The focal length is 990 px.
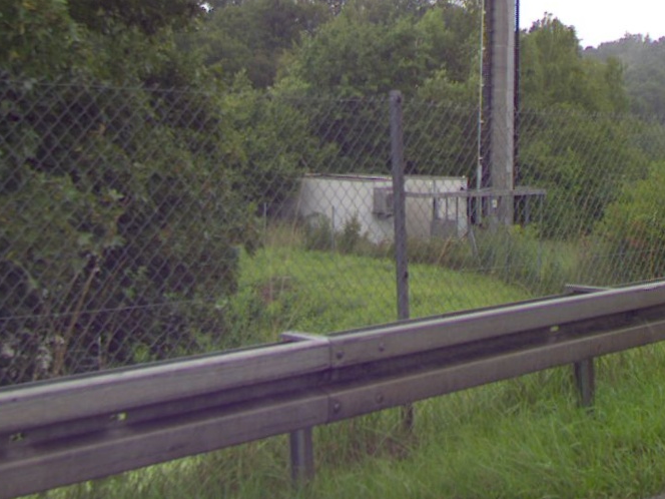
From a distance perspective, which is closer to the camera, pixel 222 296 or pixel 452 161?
pixel 222 296

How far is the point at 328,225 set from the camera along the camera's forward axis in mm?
37160

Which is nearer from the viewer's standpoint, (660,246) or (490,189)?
(660,246)

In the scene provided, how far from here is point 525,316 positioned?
2646 cm

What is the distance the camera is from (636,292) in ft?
78.9

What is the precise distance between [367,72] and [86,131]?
43.9m

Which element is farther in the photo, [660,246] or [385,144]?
[385,144]

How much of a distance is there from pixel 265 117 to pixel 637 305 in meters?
24.3

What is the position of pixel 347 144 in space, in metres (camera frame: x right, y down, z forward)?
(0.79, -5.34, 52.62)

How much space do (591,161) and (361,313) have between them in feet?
87.0

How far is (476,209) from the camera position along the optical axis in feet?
163

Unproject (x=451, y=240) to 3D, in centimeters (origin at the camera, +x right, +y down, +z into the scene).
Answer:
(419, -31, 3566)

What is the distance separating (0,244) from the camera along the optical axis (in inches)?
166

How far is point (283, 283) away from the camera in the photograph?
103ft

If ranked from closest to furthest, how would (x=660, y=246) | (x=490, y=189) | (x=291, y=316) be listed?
(x=660, y=246)
(x=291, y=316)
(x=490, y=189)

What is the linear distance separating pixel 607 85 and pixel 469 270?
42.0 m

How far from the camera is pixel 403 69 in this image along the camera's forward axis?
165ft

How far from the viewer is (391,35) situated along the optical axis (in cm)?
5175

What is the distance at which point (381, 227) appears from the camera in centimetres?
4129

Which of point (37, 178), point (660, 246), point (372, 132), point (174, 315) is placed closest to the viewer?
point (37, 178)

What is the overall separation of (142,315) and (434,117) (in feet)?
69.0

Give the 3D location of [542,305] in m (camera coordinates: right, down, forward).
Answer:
(5.82, 1.45, 28.23)

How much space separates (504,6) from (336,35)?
414 inches
